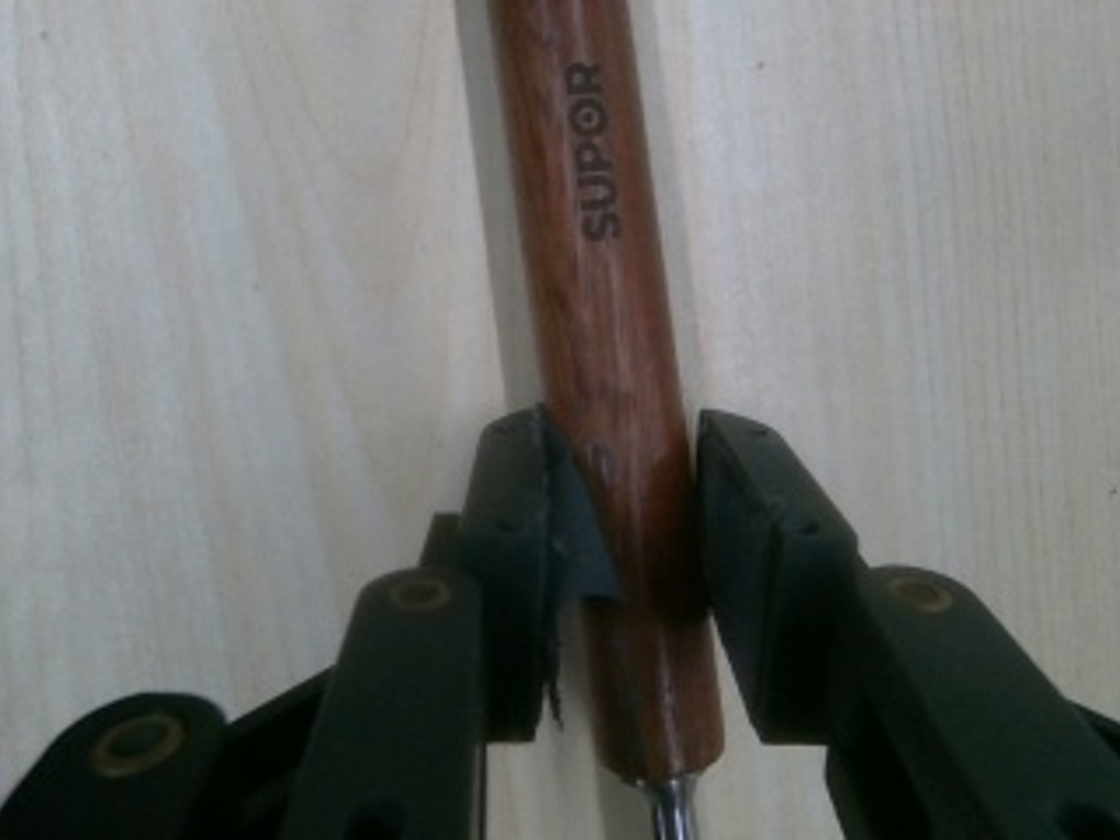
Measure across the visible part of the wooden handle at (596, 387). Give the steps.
Physical size ≈ 1.6 cm
Edge pixels: (543, 395), (675, 376)
Apparent size = √((675 - 543)² + (395 - 376)²) = 133 px
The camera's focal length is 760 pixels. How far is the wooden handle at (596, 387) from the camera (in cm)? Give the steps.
Depth = focal length × physical size / apparent size = 760 × 1.6 / 133 = 9.1 cm
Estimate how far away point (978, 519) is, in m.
0.120
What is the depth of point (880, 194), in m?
0.115
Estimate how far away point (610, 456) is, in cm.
8.7
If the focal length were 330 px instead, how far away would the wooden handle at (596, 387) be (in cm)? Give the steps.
Depth = focal length × physical size / apparent size = 330 × 1.6 / 133 = 4.0 cm
